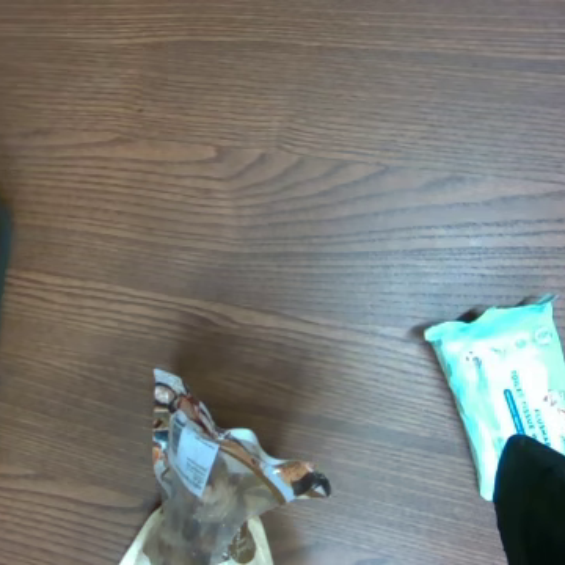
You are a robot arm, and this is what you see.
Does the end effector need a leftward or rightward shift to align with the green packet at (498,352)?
Right
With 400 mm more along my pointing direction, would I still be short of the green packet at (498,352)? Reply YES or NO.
NO
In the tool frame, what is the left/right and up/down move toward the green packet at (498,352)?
178 mm to the right, then 110 mm down
